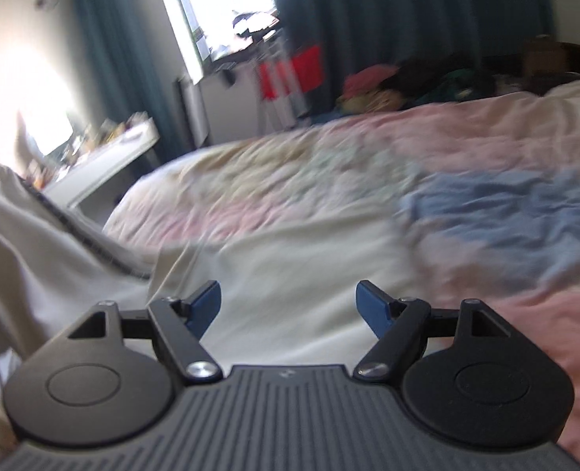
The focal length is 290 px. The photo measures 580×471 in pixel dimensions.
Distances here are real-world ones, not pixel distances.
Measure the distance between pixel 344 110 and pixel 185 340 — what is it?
1477 millimetres

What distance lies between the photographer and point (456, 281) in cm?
24.0

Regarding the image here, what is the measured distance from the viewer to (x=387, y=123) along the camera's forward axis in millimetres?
558

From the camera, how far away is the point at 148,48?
171.6 centimetres

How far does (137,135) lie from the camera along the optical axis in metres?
1.71

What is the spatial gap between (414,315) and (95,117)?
255.8 cm

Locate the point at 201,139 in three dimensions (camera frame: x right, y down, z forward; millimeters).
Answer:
(-423, -456, 1308)

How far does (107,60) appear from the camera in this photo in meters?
1.61

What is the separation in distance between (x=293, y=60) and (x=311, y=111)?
0.34 meters

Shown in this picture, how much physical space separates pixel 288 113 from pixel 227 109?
89.3cm

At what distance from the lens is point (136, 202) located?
57.8 centimetres

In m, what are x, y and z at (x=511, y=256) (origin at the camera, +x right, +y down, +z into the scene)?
(0.224, 0.025, 0.236)

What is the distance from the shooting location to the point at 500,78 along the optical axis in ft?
3.10

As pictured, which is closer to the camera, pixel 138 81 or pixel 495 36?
pixel 495 36

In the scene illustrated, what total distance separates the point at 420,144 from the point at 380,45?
1280 millimetres

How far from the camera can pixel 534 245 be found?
0.23 m

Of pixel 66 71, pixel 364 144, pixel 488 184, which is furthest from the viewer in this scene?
pixel 66 71

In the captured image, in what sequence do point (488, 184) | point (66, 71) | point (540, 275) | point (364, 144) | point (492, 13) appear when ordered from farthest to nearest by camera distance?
point (66, 71) > point (492, 13) > point (364, 144) > point (488, 184) > point (540, 275)

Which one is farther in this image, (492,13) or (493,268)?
(492,13)

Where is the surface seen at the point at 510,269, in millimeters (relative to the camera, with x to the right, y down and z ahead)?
(214, 36, 226)

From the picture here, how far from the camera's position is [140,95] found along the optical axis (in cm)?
183.7

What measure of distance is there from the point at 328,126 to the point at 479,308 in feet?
2.03

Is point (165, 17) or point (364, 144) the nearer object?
point (364, 144)
